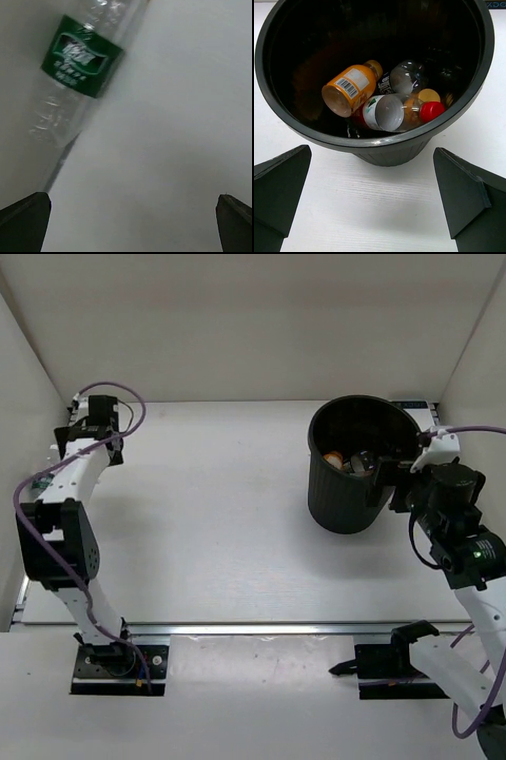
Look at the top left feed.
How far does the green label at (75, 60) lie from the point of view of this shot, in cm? 27.2 centimeters
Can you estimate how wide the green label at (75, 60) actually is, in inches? 2.4 inches
